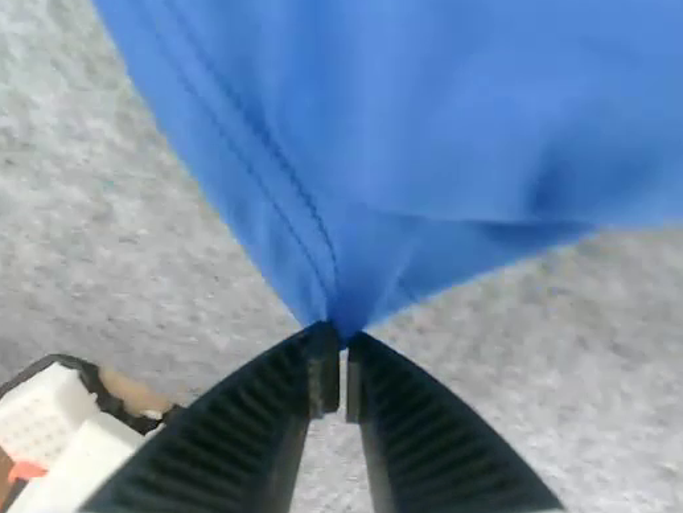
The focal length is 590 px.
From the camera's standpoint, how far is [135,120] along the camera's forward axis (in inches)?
6.45

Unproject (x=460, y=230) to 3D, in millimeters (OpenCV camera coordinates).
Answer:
(28, -6, 141)

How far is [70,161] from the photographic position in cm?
18.0

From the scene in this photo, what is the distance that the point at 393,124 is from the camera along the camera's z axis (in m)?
0.13

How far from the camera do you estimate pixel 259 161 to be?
0.15 metres

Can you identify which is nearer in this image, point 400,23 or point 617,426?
point 400,23

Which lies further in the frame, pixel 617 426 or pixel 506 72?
pixel 617 426

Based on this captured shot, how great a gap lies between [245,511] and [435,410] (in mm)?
36

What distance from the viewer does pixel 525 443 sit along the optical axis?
0.20 metres

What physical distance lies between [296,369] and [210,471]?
0.03m

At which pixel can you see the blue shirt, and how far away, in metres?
[447, 99], 0.124 metres

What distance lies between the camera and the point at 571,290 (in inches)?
6.11

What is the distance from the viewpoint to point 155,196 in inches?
7.03

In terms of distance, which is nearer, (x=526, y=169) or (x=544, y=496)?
(x=544, y=496)

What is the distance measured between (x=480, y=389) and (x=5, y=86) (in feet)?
0.54

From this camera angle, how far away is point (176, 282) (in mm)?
199

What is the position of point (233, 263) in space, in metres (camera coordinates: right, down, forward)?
(-0.033, 0.002, 0.186)

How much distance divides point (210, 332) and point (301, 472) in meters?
0.08
